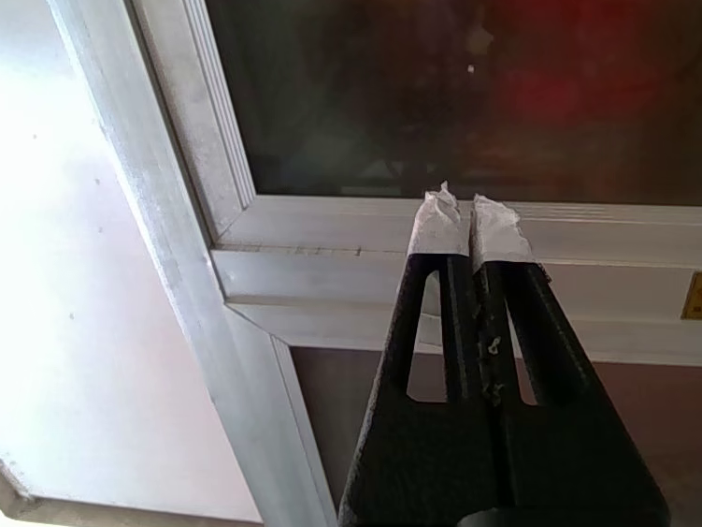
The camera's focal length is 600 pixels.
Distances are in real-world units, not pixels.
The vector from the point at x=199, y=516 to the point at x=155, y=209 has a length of 89 cm.
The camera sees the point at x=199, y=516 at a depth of 109 cm.
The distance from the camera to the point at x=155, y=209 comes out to 34 cm.
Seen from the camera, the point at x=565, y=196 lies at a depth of 31 cm.
